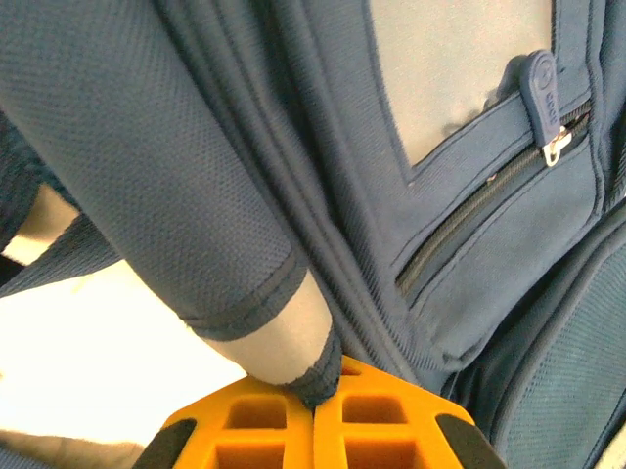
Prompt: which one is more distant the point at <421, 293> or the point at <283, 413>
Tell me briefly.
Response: The farther one is the point at <421, 293>.

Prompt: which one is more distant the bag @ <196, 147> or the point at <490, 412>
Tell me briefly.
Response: The farther one is the point at <490, 412>.

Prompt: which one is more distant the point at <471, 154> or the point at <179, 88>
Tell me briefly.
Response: The farther one is the point at <471, 154>.

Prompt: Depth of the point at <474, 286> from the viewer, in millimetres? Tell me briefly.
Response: It's roughly 160 millimeters from the lens.

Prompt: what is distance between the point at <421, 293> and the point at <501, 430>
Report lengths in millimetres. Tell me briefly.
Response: I get 81 millimeters.

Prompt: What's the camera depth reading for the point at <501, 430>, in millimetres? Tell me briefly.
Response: Close to 168 millimeters.

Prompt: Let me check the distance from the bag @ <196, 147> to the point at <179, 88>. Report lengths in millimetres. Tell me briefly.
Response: My estimate is 10 millimeters.

